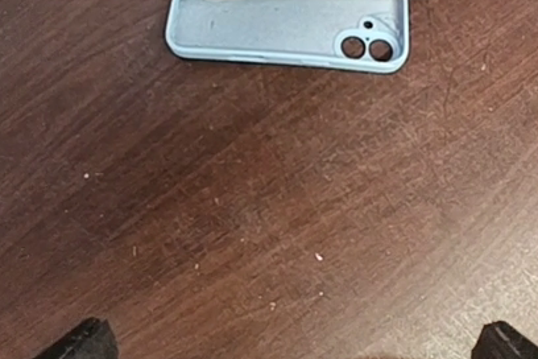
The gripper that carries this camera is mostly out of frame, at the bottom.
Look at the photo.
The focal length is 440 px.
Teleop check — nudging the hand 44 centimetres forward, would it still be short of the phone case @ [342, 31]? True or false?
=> false
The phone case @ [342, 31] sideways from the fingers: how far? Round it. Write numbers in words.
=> three centimetres to the right
